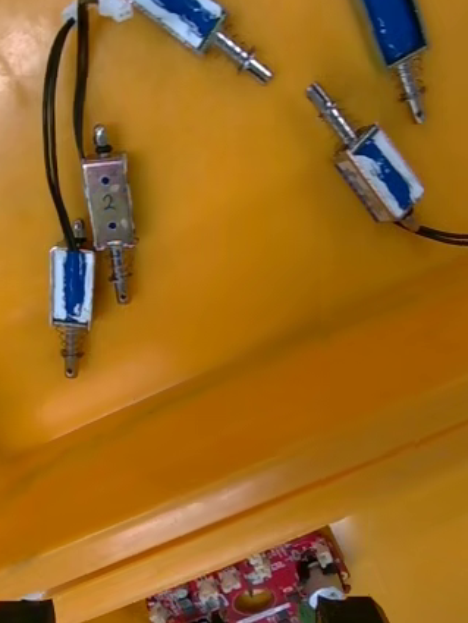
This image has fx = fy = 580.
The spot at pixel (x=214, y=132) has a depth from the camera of 0.201 m.
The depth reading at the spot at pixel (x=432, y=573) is 0.276 m.
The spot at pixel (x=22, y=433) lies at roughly 0.234 m from the camera.
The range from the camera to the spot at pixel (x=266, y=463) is 0.172 m.
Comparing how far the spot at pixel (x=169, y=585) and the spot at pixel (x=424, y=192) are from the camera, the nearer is the spot at pixel (x=169, y=585).
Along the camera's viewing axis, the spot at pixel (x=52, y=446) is 0.232 m out.
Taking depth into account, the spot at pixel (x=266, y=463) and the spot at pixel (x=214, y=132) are 0.112 m apart.
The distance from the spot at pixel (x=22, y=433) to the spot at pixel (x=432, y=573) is 0.203 m.
